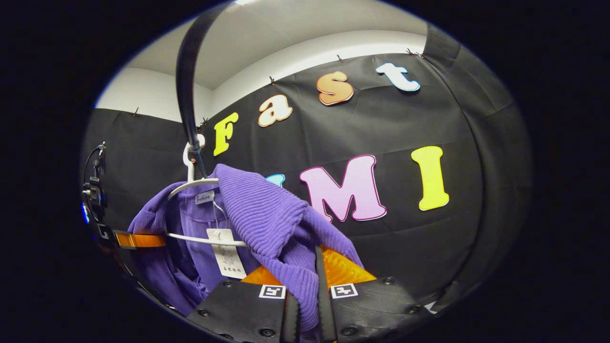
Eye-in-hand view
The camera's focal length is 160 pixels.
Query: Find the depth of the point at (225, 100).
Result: 149 cm
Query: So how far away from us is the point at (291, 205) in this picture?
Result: 14 cm
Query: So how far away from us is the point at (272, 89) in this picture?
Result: 82 cm
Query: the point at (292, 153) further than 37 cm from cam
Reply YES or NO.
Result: YES
